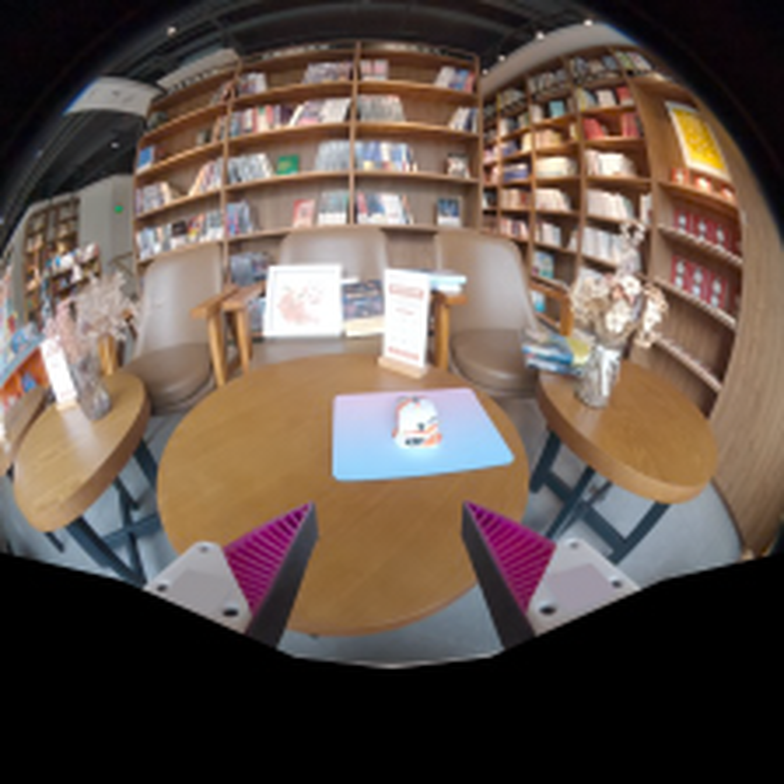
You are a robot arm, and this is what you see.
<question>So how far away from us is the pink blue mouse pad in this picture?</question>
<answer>44.8 cm</answer>
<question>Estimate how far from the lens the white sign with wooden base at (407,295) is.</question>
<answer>57.5 cm</answer>
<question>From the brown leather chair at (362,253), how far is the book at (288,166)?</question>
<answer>125.0 cm</answer>
